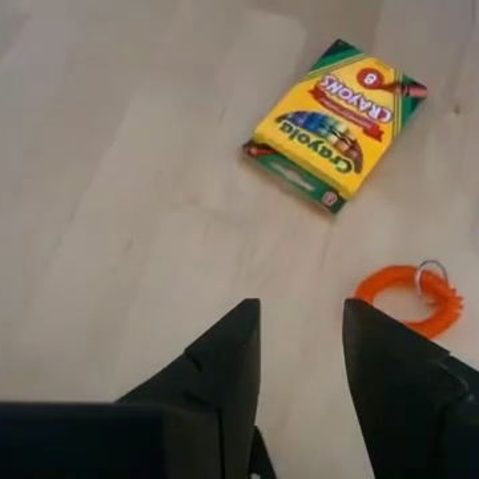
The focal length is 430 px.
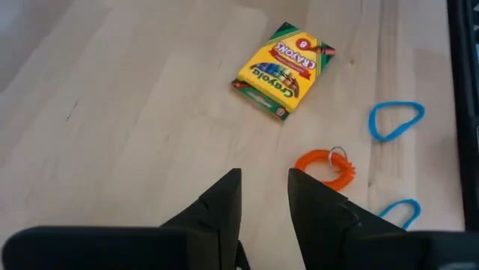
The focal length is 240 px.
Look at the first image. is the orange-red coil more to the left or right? right
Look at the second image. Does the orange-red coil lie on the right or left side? right
